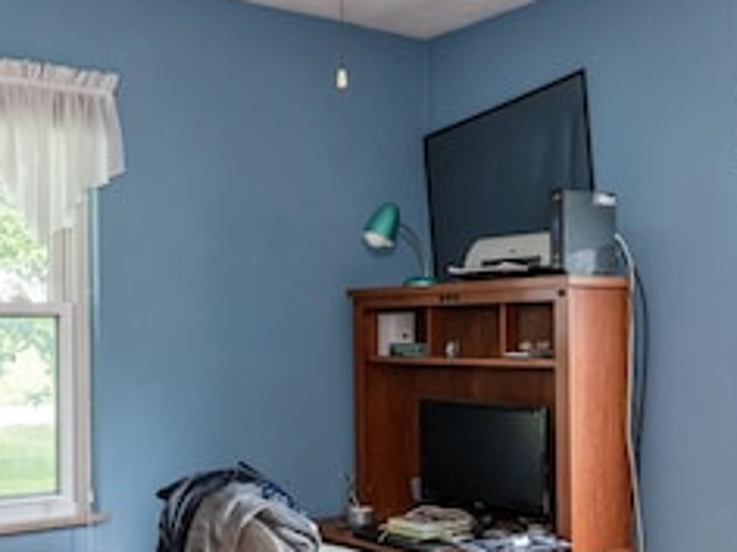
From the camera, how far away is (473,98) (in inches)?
157

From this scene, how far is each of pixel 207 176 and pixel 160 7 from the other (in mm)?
547

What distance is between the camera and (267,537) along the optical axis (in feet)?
8.64

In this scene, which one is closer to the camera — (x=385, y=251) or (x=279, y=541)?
(x=279, y=541)

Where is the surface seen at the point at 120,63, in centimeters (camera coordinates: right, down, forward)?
(-77, -65, 342)

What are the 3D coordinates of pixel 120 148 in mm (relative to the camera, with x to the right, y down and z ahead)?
(-762, -387, 3361)

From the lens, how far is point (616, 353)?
10.5ft

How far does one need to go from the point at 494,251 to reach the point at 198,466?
1.19 m

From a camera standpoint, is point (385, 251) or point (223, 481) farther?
point (385, 251)

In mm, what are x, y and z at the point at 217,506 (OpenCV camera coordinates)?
(-390, 595, 2761)

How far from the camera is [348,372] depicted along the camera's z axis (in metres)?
3.88

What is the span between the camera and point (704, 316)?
312cm

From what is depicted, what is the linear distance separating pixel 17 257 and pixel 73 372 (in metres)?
0.38

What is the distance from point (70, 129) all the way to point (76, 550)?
126 centimetres

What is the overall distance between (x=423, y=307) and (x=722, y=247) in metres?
1.03

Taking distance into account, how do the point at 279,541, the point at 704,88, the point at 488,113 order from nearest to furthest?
the point at 279,541
the point at 704,88
the point at 488,113

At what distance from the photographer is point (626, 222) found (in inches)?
132

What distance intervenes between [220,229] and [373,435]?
0.92m

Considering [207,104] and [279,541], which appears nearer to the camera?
[279,541]

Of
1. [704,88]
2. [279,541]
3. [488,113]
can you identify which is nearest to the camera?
[279,541]

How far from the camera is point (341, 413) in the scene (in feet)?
12.7

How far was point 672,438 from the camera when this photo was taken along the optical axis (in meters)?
3.18

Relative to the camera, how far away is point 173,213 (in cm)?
350
